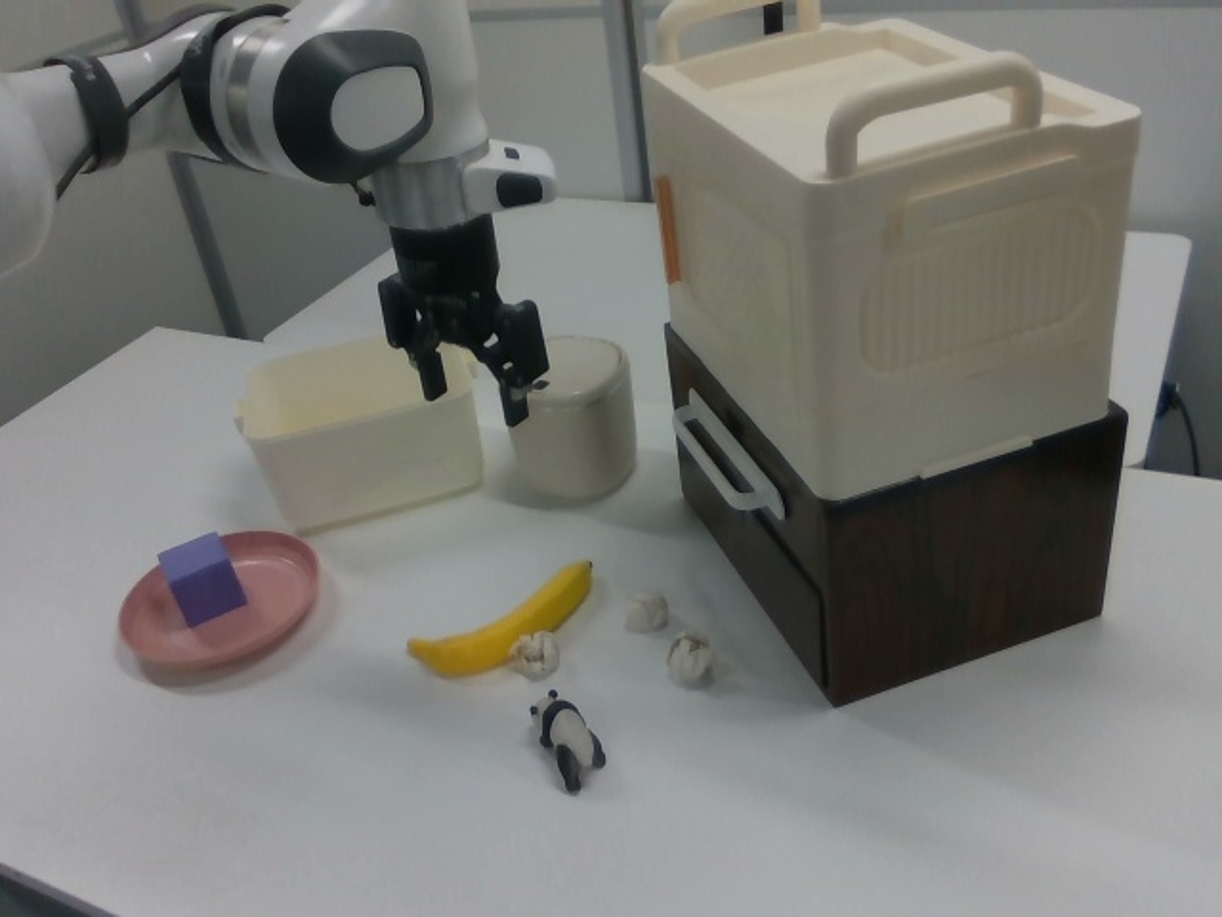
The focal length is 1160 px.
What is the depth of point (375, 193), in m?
0.811
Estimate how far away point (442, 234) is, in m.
0.823
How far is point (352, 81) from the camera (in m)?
0.684
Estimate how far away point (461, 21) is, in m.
0.754
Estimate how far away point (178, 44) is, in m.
0.729
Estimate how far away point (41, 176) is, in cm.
56.7
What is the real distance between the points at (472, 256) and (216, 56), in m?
0.212
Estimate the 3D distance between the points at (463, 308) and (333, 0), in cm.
23.7
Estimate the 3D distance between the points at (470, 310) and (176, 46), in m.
0.260
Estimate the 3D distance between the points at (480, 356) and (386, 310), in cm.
10.1
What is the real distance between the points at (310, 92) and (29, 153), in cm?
17.1
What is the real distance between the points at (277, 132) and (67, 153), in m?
0.123
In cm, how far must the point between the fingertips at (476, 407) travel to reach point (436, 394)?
4.2
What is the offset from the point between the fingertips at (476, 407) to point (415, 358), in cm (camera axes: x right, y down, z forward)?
-4.8, -3.9, -0.6
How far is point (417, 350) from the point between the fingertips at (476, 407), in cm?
6.5
